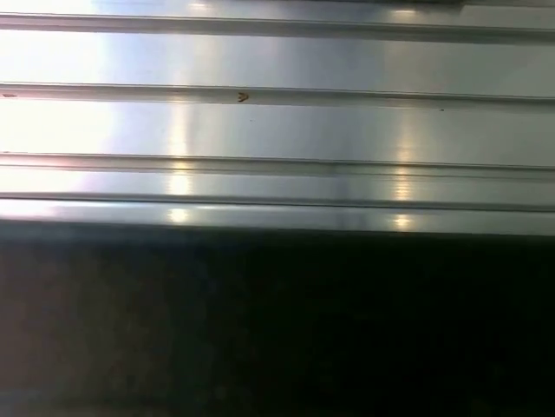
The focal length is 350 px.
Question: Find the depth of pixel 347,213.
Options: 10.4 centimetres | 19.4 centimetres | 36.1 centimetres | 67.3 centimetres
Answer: 19.4 centimetres

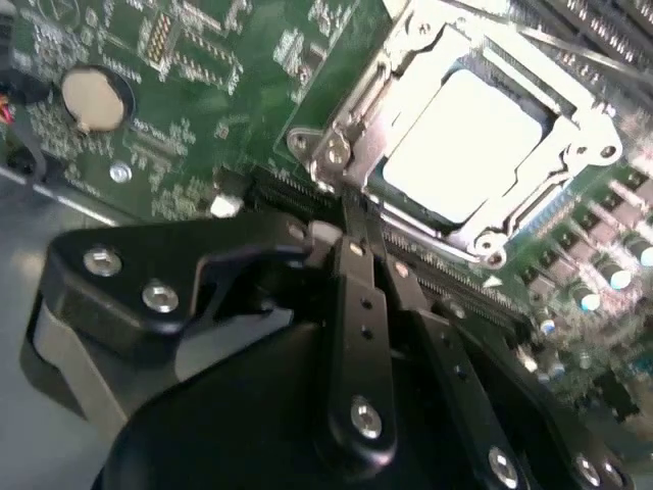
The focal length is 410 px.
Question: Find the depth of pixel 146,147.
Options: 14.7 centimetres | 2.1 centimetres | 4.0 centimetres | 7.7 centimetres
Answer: 14.7 centimetres

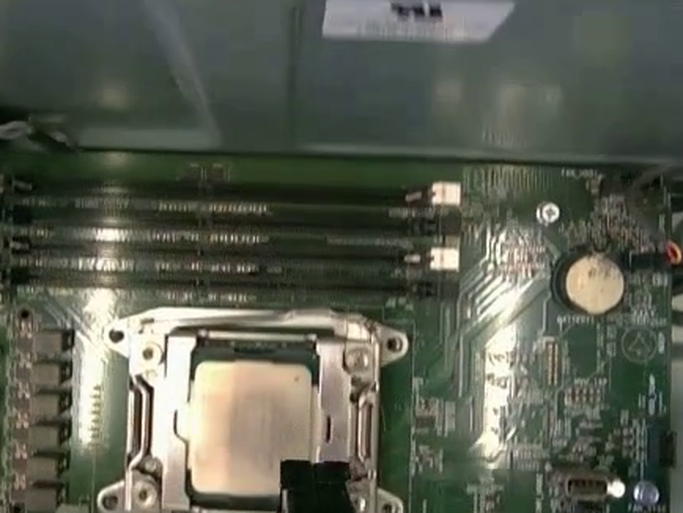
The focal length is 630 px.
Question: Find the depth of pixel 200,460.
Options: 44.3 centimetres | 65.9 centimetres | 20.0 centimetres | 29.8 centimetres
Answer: 20.0 centimetres

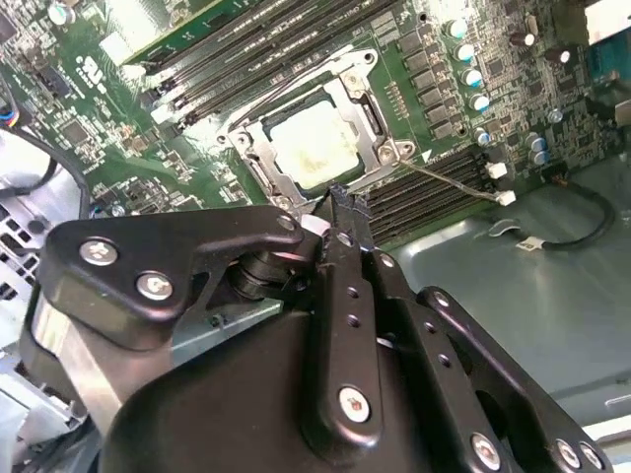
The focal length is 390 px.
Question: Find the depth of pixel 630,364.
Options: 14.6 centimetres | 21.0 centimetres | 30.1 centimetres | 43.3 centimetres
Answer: 14.6 centimetres

